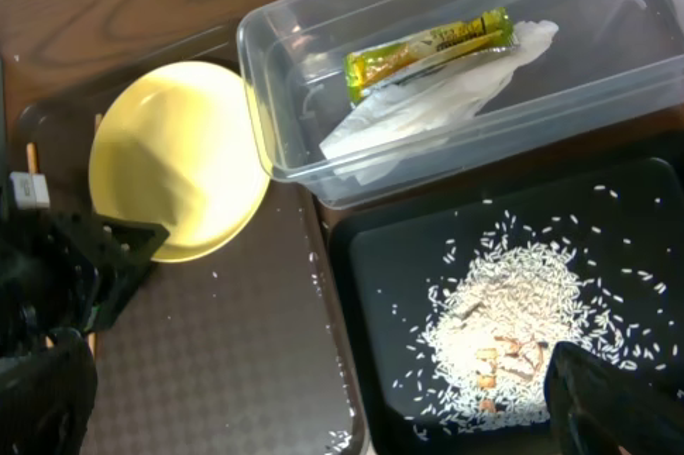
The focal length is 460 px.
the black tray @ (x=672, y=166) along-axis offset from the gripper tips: 24.5 cm.
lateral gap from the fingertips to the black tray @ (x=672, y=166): Right: 25.9 cm.
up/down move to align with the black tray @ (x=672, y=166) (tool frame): Down: 3.5 cm.
